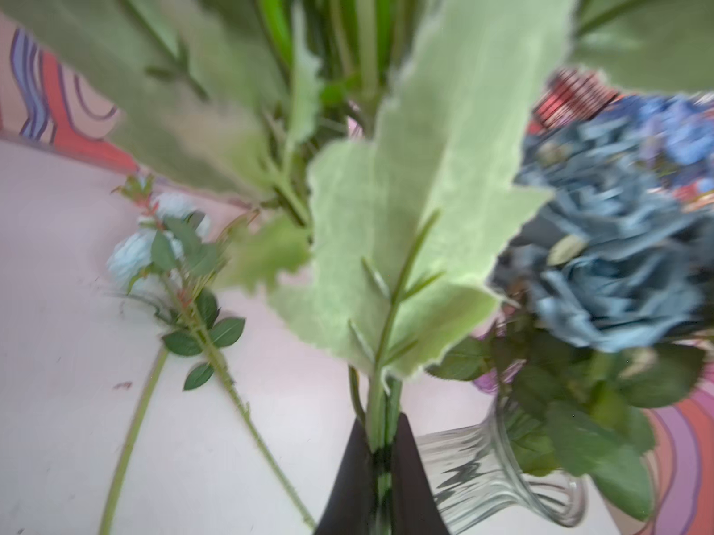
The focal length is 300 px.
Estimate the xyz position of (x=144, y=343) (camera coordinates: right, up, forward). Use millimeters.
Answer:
(-226, -76, 340)

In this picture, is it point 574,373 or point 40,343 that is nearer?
point 574,373

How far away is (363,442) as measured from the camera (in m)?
0.08

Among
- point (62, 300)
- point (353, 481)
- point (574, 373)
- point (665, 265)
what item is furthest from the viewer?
point (62, 300)

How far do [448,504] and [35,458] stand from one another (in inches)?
13.36

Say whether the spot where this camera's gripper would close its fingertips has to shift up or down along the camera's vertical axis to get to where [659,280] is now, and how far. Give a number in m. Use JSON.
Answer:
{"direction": "up", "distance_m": 0.044}

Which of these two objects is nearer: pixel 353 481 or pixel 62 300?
pixel 353 481

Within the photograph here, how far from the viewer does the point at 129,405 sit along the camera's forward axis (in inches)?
11.93

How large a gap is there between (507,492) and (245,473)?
247mm

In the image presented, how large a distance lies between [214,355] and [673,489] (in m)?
0.82

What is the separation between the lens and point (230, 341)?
1.217 feet

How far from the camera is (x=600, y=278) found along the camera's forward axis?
0.14 meters

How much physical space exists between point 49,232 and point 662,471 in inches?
40.27

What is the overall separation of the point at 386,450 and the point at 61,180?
0.52m

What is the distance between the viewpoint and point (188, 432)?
31.2 cm

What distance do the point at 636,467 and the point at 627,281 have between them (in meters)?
0.12

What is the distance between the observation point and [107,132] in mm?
448

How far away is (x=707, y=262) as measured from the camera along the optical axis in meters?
0.14

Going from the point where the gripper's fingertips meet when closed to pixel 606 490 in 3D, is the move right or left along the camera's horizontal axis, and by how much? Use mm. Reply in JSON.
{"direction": "right", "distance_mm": 147}

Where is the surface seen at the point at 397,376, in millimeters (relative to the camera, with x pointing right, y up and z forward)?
(10, -25, 73)

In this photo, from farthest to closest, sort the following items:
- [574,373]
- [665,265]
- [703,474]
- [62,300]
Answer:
[703,474] > [62,300] > [574,373] > [665,265]

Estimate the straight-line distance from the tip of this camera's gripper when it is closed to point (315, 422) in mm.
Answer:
317

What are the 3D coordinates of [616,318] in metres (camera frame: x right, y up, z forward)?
(0.128, -0.024, 0.138)

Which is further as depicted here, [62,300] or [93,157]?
[93,157]

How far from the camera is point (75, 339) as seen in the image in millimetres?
314

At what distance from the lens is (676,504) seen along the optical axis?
51.1cm

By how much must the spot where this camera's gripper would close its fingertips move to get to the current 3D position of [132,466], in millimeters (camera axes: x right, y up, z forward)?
(-201, -113, 184)
